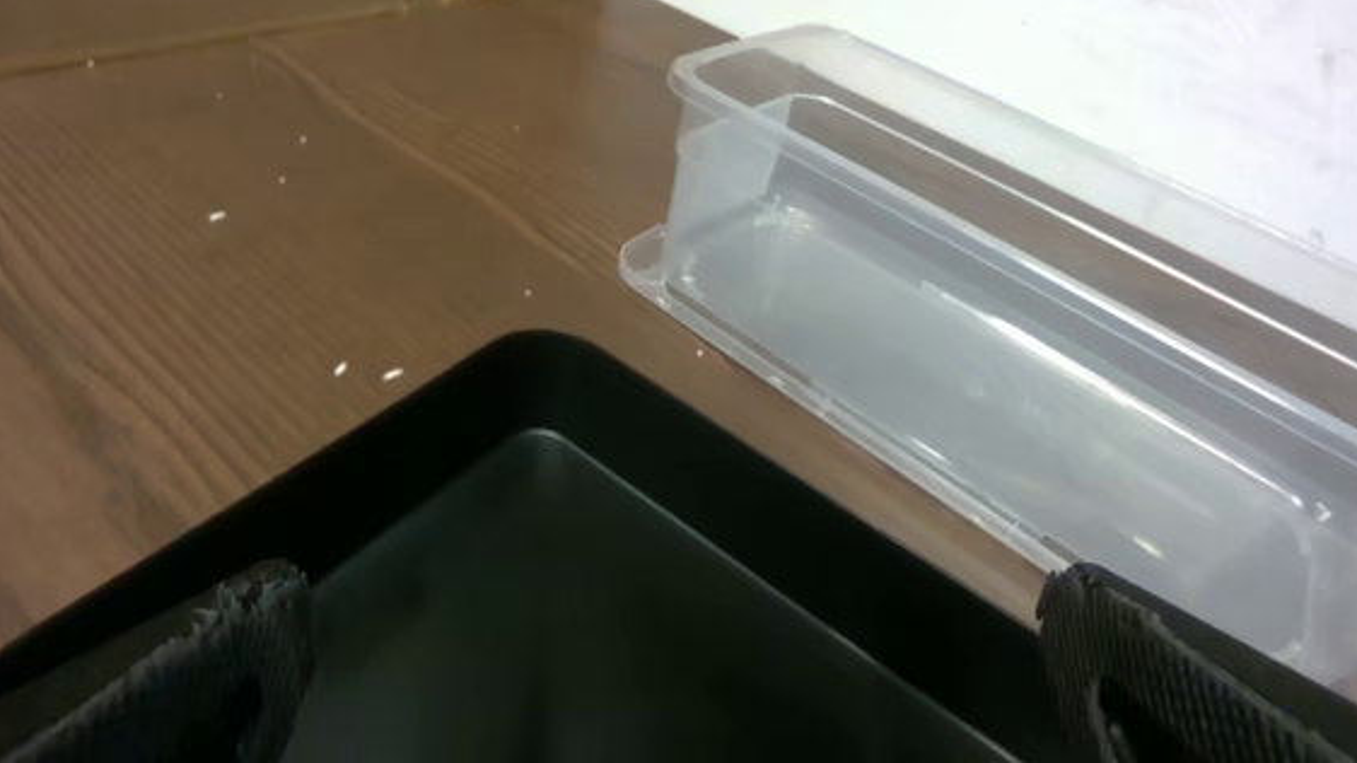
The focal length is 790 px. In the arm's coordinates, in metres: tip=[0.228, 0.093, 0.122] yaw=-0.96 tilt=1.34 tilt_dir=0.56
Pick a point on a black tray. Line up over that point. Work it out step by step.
Black tray: at (607, 597)
Where the gripper would land: below the picture
Error right in the picture: about 0.007 m
Error up in the picture: about 0.081 m
Picture right, in the arm's axes = (cos(yaw), sin(yaw)) = (cos(-0.96), sin(-0.96)) = (0.574, -0.819)
Picture up, in the arm's axes = (-sin(yaw), cos(yaw)) = (0.819, 0.574)
Move = error right * picture right + error up * picture up = 0.007 * (0.574, -0.819) + 0.081 * (0.819, 0.574) = (0.070, 0.041) m
Goal = tip + move = (0.228, 0.093) + (0.070, 0.041) = (0.298, 0.134) m
Distance to move = sqrt(0.070^2 + 0.041^2) = 0.081 m
Lined up already (within 0.02 m)? 0.081 >= 0.02, so no
